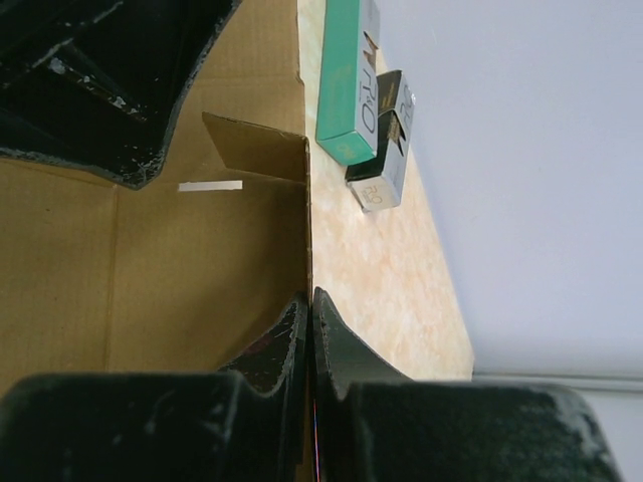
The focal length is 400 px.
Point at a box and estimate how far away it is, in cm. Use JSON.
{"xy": [347, 112], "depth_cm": 34.4}
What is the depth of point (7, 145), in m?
0.09
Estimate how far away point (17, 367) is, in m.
0.14
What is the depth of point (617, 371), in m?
0.68
